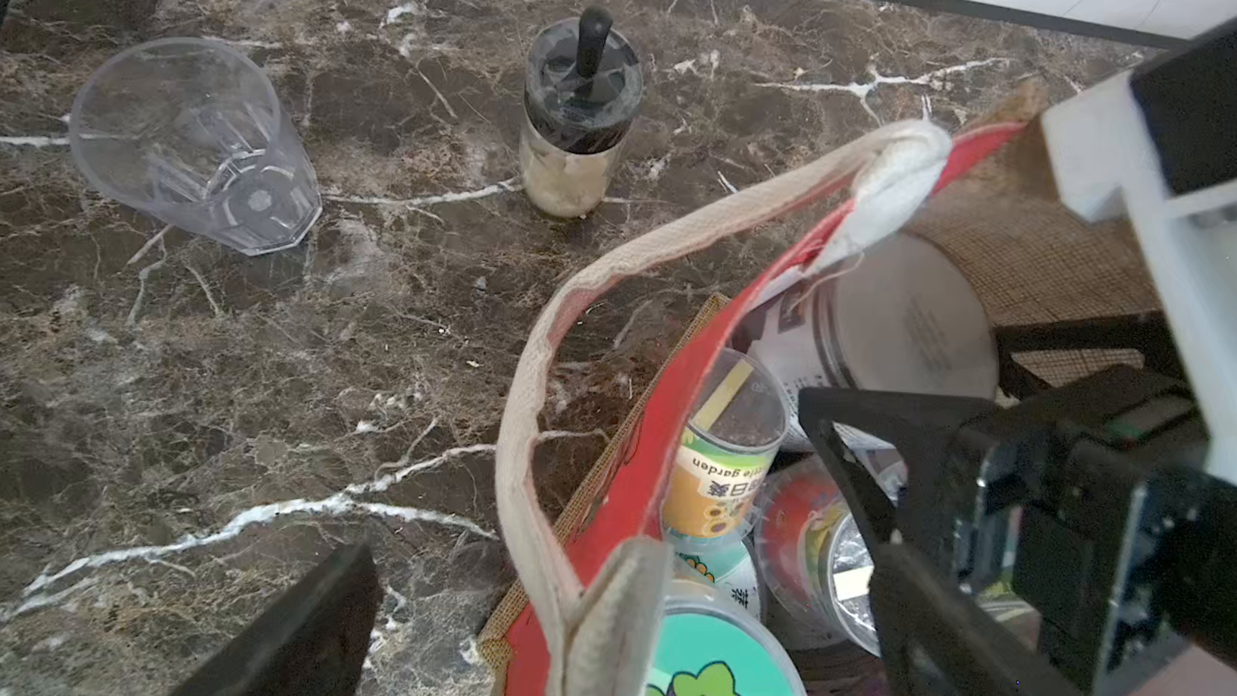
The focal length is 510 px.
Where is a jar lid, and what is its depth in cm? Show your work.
Position in the image: (581, 65)
Edges: (527, 113), (638, 57)
Span in the image = √((638 - 527)² + (113 - 57)²) = 124 px
Actual span ≈ 6.7 cm
Distance = focal length · actual span / span in the image = 510 · 6.7 / 124 = 27.6 cm
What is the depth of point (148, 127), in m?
0.255
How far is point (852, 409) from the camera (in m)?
0.161
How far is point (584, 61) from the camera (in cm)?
24.8
